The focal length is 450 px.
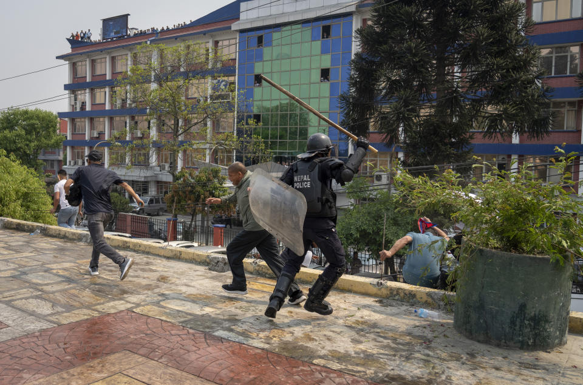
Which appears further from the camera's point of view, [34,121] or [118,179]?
[34,121]

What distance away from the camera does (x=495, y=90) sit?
53.6ft

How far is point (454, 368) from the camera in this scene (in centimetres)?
321

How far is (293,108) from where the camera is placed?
33531mm

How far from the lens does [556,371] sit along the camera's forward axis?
3207mm

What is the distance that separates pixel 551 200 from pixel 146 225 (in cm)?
2053

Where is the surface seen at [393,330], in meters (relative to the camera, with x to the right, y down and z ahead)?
(0.93, 1.25, 4.04)

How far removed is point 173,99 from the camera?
26125mm

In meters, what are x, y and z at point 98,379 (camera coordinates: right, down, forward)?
(-1.24, 1.20, 2.87)

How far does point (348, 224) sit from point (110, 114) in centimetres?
3852

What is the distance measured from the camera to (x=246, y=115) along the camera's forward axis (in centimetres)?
3491

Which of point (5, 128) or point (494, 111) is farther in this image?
point (5, 128)

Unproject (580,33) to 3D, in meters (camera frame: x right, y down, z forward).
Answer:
(15.32, -8.46, 23.72)

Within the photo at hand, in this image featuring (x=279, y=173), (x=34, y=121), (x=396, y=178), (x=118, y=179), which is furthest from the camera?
(x=34, y=121)

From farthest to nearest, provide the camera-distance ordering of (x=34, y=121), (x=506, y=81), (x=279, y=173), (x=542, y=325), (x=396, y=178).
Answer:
(x=34, y=121) → (x=279, y=173) → (x=506, y=81) → (x=396, y=178) → (x=542, y=325)

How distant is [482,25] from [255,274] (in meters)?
14.2

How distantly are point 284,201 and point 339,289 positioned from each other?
1952 millimetres

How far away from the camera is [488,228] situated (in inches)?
146

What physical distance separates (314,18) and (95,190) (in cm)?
2903

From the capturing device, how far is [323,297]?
13.9 ft

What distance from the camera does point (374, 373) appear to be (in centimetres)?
310

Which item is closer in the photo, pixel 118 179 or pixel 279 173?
pixel 118 179

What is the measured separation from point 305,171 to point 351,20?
2923 cm
